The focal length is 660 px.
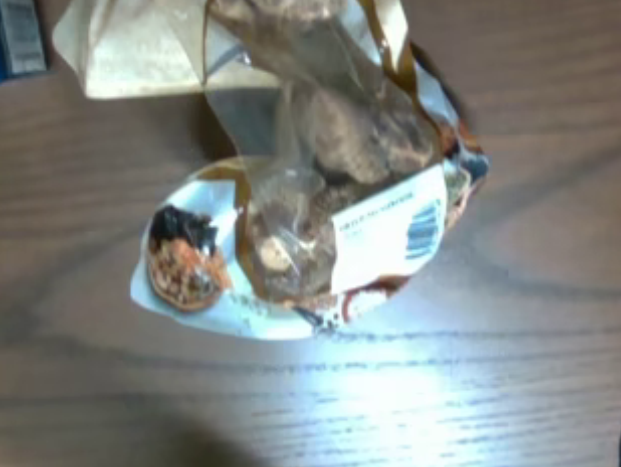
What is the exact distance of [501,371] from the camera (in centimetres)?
30.3

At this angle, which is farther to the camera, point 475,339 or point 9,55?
point 475,339

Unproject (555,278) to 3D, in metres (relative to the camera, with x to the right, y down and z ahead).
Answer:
(0.105, 0.019, 0.292)

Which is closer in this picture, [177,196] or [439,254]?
[177,196]

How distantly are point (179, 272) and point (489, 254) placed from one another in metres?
0.140

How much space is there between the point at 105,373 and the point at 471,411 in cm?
16.9

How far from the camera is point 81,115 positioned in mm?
266

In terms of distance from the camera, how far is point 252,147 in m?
0.207

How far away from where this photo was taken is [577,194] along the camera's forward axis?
0.282 metres

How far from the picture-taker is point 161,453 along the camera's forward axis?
1.018 ft

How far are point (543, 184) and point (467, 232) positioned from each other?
1.45 inches

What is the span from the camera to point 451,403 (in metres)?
0.307

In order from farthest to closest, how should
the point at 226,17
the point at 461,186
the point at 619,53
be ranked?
the point at 619,53, the point at 461,186, the point at 226,17

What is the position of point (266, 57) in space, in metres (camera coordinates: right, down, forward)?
(-0.015, -0.057, 0.207)

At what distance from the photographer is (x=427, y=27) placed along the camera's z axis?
0.261 m

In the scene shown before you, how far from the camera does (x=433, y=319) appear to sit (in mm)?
295

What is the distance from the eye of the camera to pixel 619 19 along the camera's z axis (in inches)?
10.36

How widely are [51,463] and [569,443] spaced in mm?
245

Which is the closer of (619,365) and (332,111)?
(332,111)

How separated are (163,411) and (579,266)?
197 mm

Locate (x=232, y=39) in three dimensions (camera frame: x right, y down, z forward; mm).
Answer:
(-25, -61, 200)

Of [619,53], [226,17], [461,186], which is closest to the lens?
[226,17]

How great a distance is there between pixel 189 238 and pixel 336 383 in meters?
0.123
